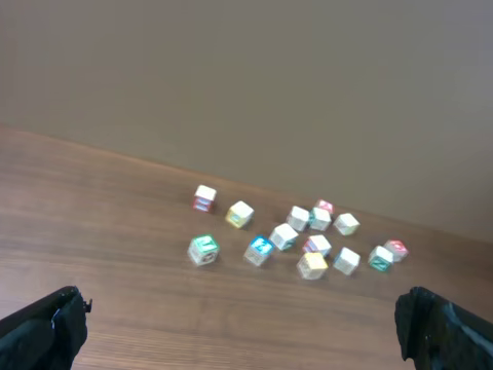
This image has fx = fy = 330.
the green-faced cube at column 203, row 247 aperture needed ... 1.8in
